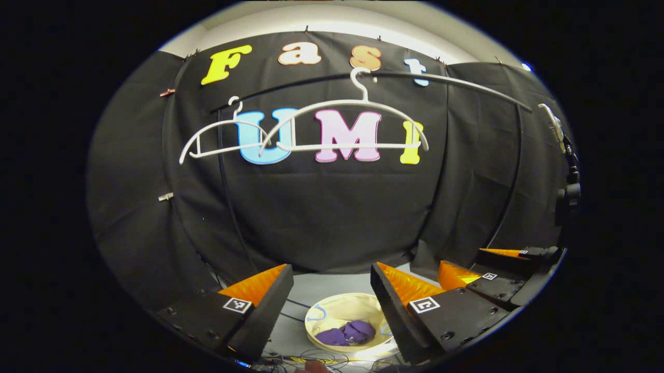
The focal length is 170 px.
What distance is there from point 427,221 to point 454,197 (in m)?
0.31

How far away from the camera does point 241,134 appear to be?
0.67 m

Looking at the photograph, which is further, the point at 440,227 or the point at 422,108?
the point at 440,227

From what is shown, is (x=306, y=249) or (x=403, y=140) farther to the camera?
(x=306, y=249)

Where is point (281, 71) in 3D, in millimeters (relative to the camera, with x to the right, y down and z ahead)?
(-245, -648, 586)

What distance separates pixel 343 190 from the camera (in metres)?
0.87

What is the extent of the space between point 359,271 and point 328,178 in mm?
876

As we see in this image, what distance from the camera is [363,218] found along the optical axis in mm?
962

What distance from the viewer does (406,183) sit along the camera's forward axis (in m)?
0.92

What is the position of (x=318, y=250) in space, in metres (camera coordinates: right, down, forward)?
(-0.089, 0.454, 1.011)

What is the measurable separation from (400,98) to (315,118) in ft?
1.55

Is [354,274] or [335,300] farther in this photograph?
[354,274]

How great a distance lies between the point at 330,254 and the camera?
1.04 m

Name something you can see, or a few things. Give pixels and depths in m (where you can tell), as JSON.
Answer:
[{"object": "loose cables", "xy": [311, 357]}, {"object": "round cream hamper", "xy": [324, 311], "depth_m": 0.540}, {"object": "dark rail", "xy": [441, 79]}]

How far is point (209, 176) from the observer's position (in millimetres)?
716

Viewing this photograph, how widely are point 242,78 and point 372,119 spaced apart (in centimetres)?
71.1

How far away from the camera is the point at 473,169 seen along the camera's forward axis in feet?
2.46

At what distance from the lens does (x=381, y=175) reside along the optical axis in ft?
2.87
